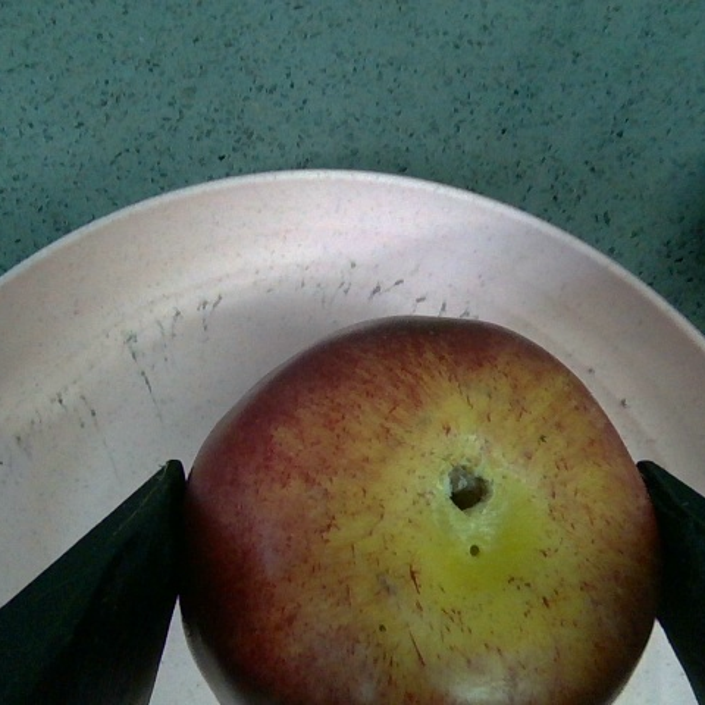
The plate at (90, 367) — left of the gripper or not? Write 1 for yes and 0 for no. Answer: 1
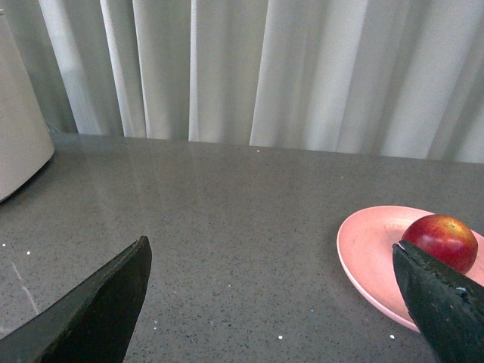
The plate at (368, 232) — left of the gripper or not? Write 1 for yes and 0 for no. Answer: 0
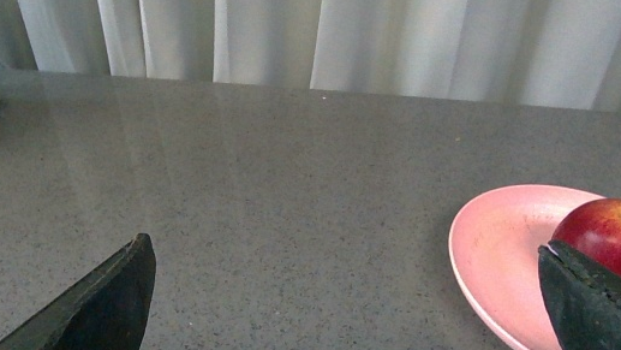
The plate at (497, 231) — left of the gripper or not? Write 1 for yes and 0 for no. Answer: 0
